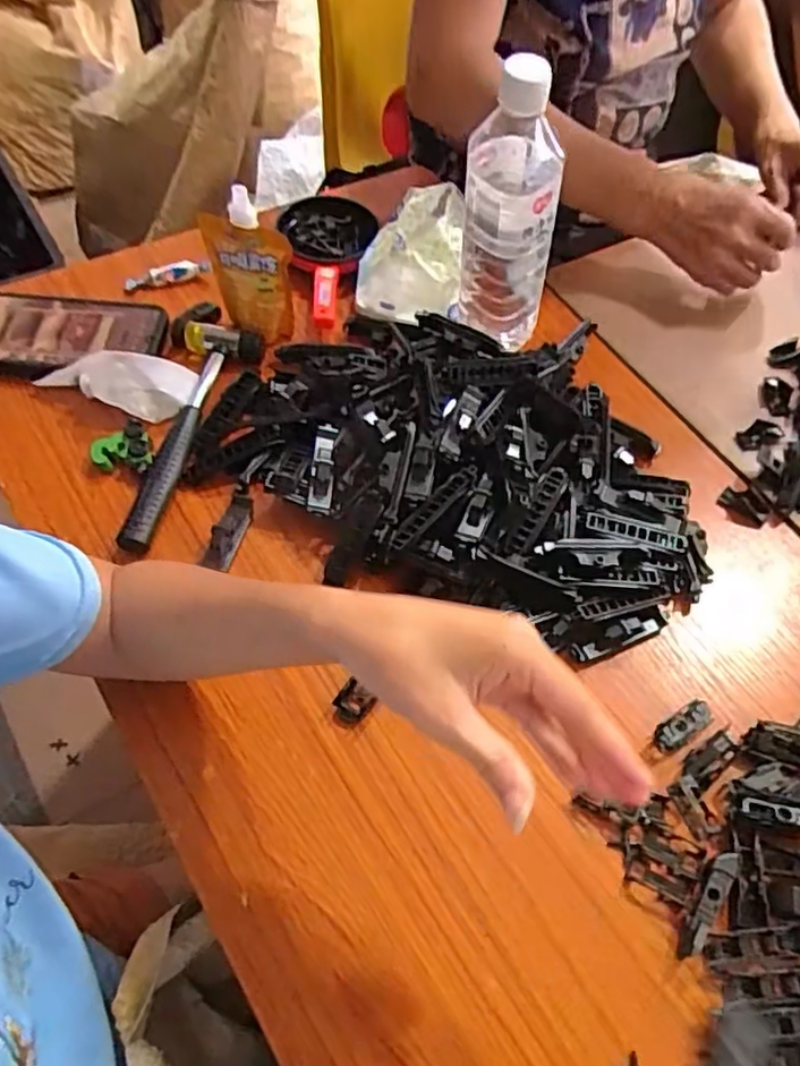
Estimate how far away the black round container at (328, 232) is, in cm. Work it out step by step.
Opposite edges: (276, 229), (379, 229)
Real size ≈ 9.6 cm
Size in pixels = 379 - 276 = 103 px
Focal length ≈ 690 px
Distance = focal length * real size / size in pixels = 690 * 9.6 / 103 = 64.3 cm
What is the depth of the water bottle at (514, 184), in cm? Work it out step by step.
Opposite edges: (531, 53), (503, 349)
Real size ≈ 22.6 cm
Size in pixels = sqrt((531 - 503)^2 + (349 - 53)^2) = 297 px
Distance = focal length * real size / size in pixels = 690 * 22.6 / 297 = 52.5 cm
